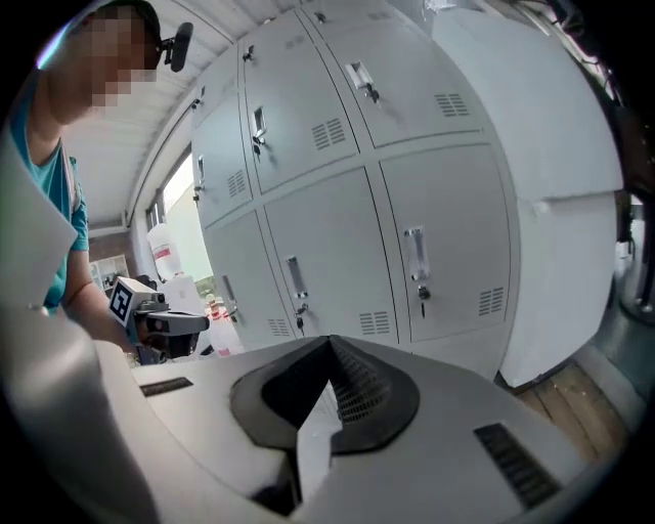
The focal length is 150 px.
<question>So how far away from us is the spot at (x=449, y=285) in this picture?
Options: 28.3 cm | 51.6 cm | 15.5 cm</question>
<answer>28.3 cm</answer>
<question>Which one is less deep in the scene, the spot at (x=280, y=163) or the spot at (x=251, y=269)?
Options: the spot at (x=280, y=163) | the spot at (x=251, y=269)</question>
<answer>the spot at (x=280, y=163)</answer>
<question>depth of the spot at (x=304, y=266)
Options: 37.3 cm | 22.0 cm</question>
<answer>37.3 cm</answer>
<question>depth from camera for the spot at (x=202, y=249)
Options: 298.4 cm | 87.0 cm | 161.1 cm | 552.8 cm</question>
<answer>161.1 cm</answer>
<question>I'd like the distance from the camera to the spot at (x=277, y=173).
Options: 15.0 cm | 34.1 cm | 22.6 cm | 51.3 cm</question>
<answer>34.1 cm</answer>
